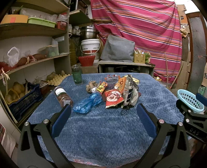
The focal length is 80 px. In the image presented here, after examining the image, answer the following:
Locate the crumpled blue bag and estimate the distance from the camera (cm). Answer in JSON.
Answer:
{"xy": [88, 102], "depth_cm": 28.4}

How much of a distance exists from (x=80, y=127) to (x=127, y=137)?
0.142m

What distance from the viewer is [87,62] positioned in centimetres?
96.2

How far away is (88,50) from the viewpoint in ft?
3.548

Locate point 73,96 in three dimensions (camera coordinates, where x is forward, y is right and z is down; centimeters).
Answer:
(38.0, -15.1, 6.9)

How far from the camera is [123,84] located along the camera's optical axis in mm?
402

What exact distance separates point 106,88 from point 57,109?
0.272 meters

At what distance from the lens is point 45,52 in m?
0.581

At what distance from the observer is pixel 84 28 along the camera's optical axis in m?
0.968

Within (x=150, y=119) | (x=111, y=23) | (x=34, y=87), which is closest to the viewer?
(x=150, y=119)

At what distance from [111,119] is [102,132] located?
0.059 meters

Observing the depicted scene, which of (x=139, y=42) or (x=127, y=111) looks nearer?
(x=127, y=111)

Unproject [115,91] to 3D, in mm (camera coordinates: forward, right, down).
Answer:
(342, 52, 39)

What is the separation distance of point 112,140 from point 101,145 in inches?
1.29

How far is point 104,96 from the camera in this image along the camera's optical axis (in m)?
0.362

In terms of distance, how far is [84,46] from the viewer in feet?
3.528

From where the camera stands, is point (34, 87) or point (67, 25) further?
point (67, 25)

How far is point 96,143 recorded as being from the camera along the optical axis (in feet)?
0.524
